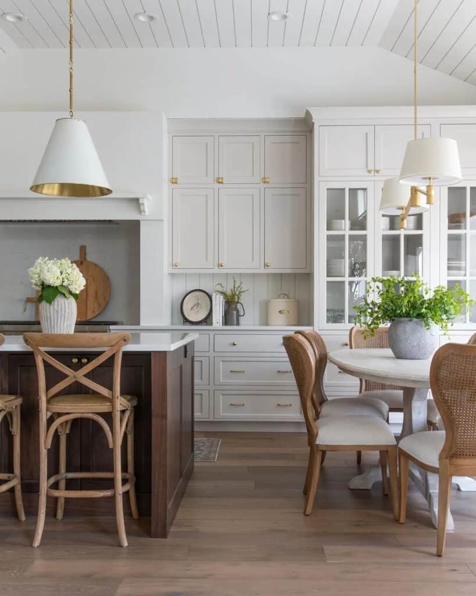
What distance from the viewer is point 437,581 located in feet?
6.91

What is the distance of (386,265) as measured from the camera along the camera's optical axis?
179 inches

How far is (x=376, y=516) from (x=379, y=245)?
236 cm

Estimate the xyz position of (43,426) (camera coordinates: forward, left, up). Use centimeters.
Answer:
(241, 82, -54)

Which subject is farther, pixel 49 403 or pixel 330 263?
pixel 330 263

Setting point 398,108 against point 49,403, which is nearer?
point 49,403

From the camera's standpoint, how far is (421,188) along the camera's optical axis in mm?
3279

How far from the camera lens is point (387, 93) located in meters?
4.87

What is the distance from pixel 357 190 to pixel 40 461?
3209mm

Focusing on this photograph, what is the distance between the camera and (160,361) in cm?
250

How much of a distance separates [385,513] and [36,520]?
5.48 ft

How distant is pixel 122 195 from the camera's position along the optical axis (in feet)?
14.8

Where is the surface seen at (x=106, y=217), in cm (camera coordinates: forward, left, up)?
(463, 108, 65)

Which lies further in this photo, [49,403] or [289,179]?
[289,179]

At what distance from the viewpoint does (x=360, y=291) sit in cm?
455

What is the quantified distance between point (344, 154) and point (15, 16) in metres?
2.75

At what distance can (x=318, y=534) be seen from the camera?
252cm

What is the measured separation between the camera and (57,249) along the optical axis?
16.7 ft

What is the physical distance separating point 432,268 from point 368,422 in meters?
2.09

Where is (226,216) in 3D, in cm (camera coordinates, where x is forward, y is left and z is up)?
(486, 9, 70)

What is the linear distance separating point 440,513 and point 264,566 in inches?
29.3
